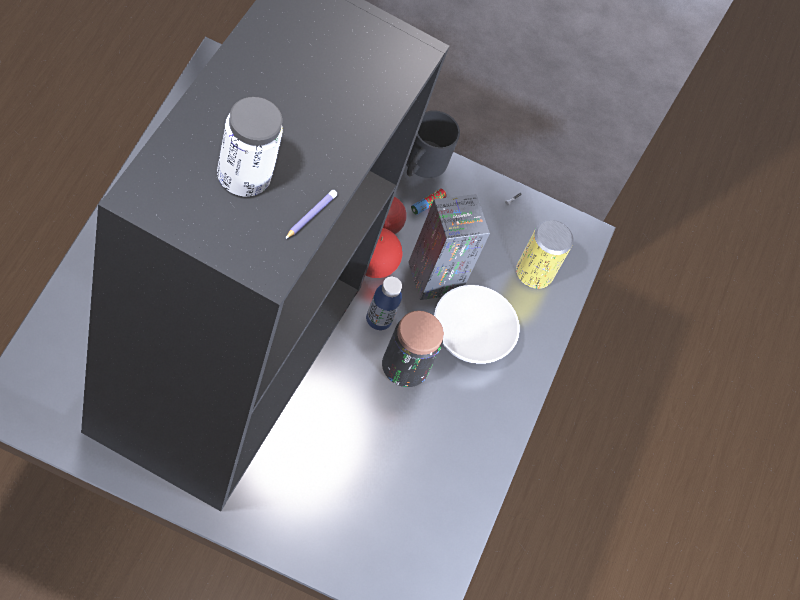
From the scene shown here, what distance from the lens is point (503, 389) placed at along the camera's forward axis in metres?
2.604

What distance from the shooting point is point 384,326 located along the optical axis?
8.534 ft

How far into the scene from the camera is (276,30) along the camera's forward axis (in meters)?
2.048

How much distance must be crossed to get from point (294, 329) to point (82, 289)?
493 mm

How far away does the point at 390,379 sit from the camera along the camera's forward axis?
256.0 centimetres

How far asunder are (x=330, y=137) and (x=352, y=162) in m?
0.044

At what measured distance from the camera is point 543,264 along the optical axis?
2639 mm

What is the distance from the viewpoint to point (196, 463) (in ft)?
7.578

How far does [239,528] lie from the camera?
239.8cm

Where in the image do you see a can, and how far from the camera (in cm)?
(544,254), 261.5 cm

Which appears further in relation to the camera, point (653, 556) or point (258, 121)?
point (653, 556)

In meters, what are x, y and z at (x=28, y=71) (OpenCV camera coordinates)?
(-0.851, -0.523, 3.683)

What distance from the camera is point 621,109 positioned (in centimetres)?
303.4

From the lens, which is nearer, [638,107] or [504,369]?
[504,369]

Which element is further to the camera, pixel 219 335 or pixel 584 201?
pixel 584 201

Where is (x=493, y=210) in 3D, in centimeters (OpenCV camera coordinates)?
(16.1, -15.4, 277.1)

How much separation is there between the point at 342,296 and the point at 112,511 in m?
0.883

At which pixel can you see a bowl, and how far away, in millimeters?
[477, 324], 2649 millimeters

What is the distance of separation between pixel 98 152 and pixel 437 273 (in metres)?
1.302
